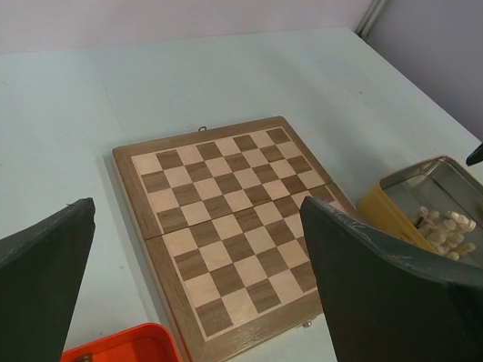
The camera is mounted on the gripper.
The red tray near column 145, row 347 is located 269 mm from the end effector's fingertips.
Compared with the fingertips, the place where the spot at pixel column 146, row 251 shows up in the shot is lower.
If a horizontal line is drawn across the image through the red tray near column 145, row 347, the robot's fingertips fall above it.
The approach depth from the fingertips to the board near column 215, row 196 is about 170 mm.
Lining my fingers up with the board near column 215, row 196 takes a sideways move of 20 mm to the right.
